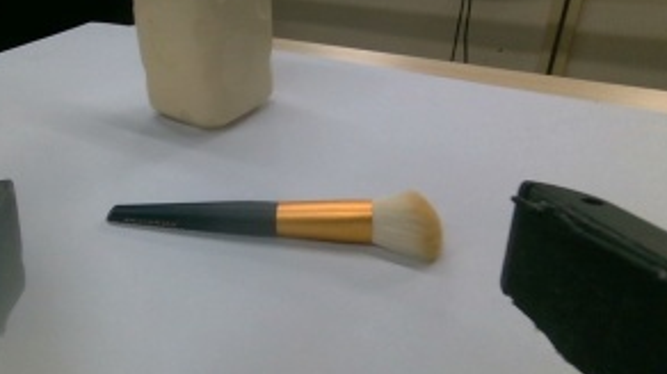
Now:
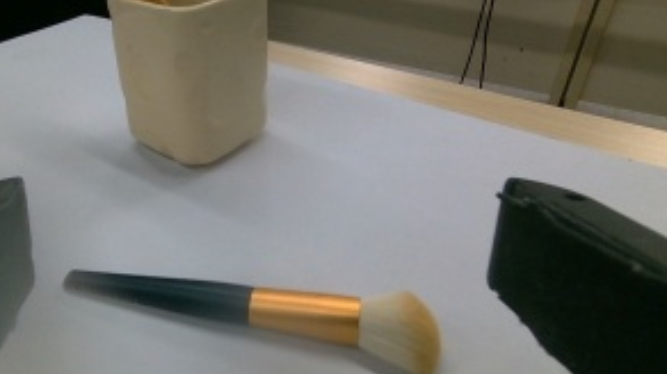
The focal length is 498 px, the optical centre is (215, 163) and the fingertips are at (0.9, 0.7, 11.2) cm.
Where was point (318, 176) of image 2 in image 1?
[325, 130]
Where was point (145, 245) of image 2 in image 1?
[174, 187]
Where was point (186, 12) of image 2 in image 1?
out of view
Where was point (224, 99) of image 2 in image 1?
[237, 64]
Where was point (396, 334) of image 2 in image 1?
[404, 221]
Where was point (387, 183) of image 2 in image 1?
[388, 130]
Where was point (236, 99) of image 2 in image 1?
[248, 64]
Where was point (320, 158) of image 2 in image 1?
[326, 116]
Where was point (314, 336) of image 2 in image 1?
[332, 237]
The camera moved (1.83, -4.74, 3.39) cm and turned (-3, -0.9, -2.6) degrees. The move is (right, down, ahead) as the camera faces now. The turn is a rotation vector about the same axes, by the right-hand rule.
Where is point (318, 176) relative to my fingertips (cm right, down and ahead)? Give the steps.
In image 1: (325, 130)
Lens distortion: small
Without the rotation = (325, 130) rotated by (3, 0.9, 2.6) degrees = (336, 109)
Parallax in y = 109 - 176 = -67 px
Pixels from centre = 109 - 163 = -54 px
Depth = (focal length · move down - pixels from centre · move ahead) / parallax = (498 · (-4.74) - (-54) · 3.39) / (-67) = (-2360.52 - (-183.06)) / (-67) = -2177.46 / (-67) = 32.5 cm
Right of the camera = (x - centre x) · depth / focal length = (318 - 215) · 32.5 / 498 = 6.7 cm
Down from the camera = (y - centre y) · depth / focal length = (176 - 163) · 32.5 / 498 = 0.8 cm
Offset = (right, down, depth) - fingertips = (6.7, 0.8, 32.5) - (0.9, 0.7, 11.2) = (5.8, 0.1, 21.3) cm
If I closed now, would that point be between the fingertips? no
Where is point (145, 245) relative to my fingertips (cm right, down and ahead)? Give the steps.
In image 1: (174, 187)
Lens distortion: small
Without the rotation = (174, 187) rotated by (3, 0.9, 2.6) degrees = (181, 159)
Parallax in y = 159 - 245 = -86 px
Pixels from centre = 159 - 163 = -4 px
Depth = (focal length · move down - pixels from centre · move ahead) / parallax = (498 · (-4.74) - (-4) · 3.39) / (-86) = (-2360.52 - (-13.56)) / (-86) = -2346.96 / (-86) = 27.3 cm
Right of the camera = (x - centre x) · depth / focal length = (145 - 215) · 27.3 / 498 = -3.8 cm
Down from the camera = (y - centre y) · depth / focal length = (245 - 163) · 27.3 / 498 = 4.5 cm
Offset = (right, down, depth) - fingertips = (-3.8, 4.5, 27.3) - (0.9, 0.7, 11.2) = (-4.7, 3.8, 16.1) cm
If I closed now, would that point be between the fingertips? no
